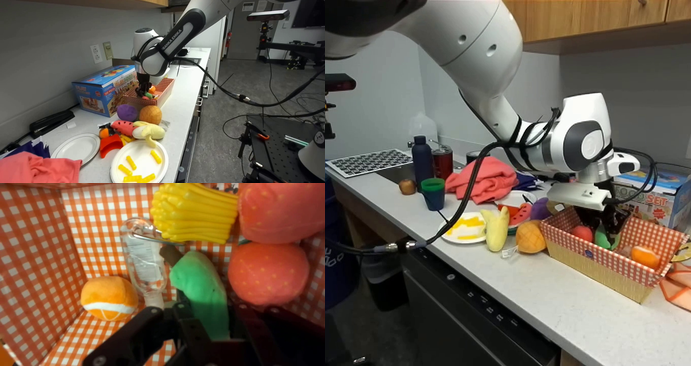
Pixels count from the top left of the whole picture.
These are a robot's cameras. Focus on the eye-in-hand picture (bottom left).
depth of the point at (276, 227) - 11.2 centimetres
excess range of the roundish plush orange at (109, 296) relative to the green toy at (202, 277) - 3.6 centimetres
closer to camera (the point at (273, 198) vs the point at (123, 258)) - the point at (273, 198)
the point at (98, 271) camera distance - 21.3 centimetres
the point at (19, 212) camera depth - 14.3 centimetres
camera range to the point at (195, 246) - 17.8 centimetres
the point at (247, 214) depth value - 11.4 centimetres
